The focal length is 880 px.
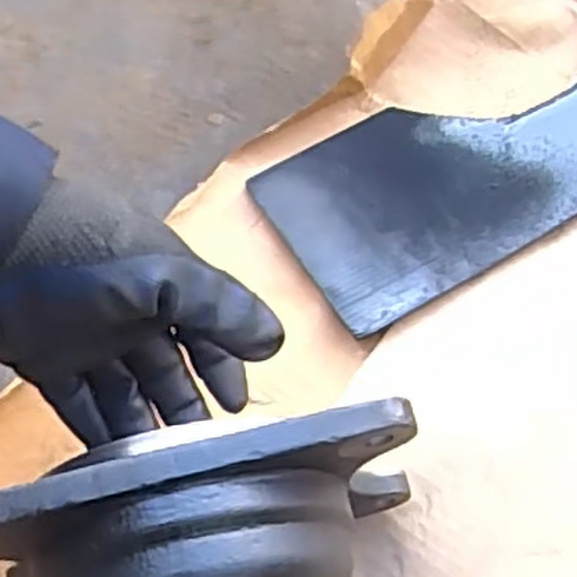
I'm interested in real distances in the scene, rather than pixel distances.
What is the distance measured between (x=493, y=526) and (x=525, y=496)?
0.027 meters

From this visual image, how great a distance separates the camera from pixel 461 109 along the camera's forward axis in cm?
61.8

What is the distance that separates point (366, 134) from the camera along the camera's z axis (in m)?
0.604

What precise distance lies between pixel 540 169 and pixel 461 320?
0.123m

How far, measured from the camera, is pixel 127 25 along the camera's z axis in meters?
0.692

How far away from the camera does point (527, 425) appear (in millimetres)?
511

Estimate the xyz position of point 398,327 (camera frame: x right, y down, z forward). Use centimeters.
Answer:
(6.7, 2.4, 53.4)

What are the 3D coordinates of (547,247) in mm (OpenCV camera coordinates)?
(166, -26, 551)

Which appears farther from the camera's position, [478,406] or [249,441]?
[478,406]

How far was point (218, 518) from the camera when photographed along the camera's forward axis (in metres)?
0.347

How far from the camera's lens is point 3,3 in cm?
70.8

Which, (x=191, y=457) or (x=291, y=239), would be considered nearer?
(x=191, y=457)

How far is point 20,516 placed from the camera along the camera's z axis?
35.1 centimetres

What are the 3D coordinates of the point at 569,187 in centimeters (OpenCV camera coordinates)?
(18.5, -6.7, 56.7)

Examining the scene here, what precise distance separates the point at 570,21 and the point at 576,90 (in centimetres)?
6.4

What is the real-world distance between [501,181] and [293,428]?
290mm

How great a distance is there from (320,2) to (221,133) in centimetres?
13.2

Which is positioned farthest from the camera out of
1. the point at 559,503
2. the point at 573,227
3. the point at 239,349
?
the point at 573,227

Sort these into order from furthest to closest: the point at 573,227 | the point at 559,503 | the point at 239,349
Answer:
the point at 573,227 > the point at 559,503 > the point at 239,349

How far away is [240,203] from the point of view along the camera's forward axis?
58.9cm

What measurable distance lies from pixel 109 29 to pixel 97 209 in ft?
1.282

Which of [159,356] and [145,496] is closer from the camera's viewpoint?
[145,496]

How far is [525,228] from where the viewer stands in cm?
55.6
